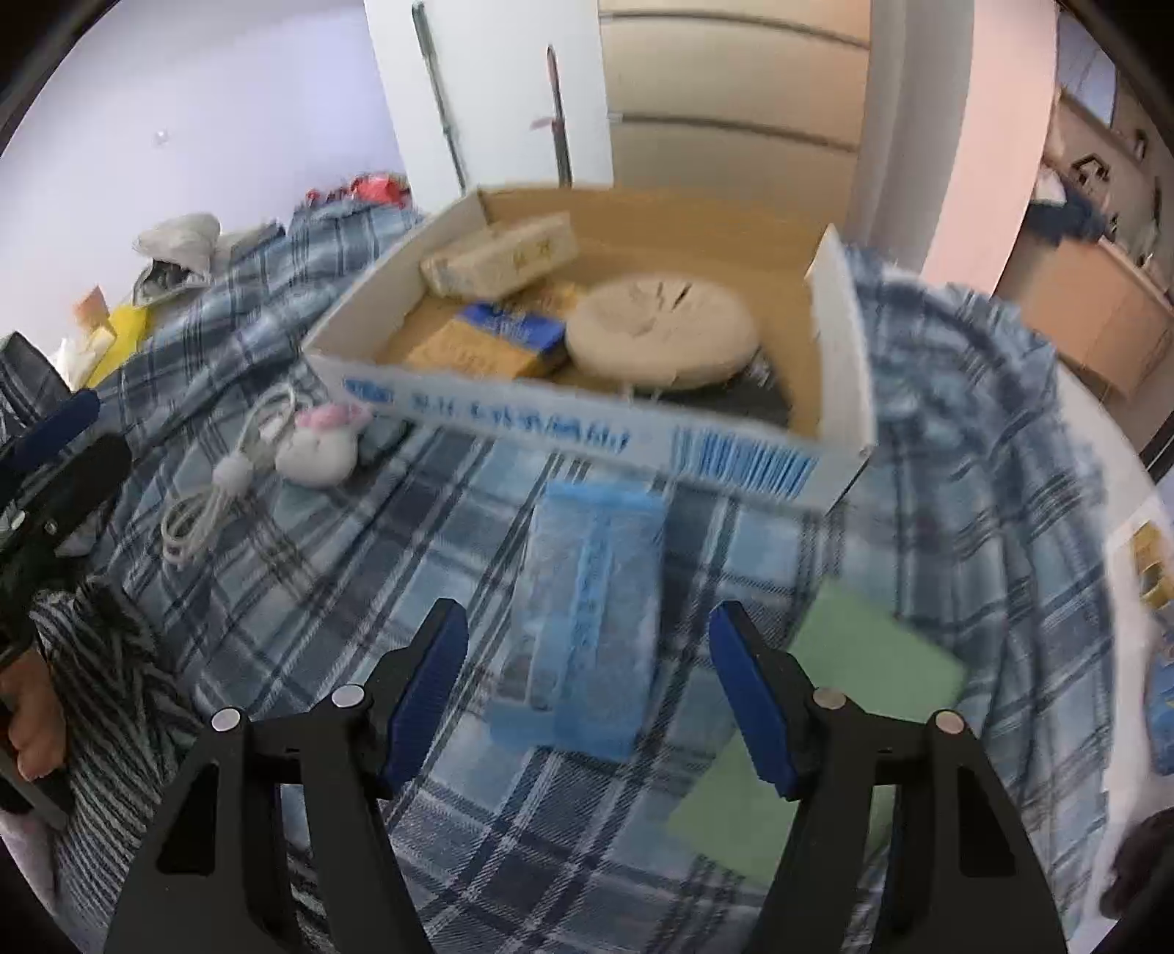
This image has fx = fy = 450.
The breadth of the blue tissue pack at (572, 687) is about 1.6 in.
The straight-line distance between the round beige disc at (674, 332) and the cardboard box at (756, 253) is 5.5 in.
Between the round beige disc at (674, 332) and the blue tissue pack at (572, 687), the object deeper in the scene is the round beige disc.
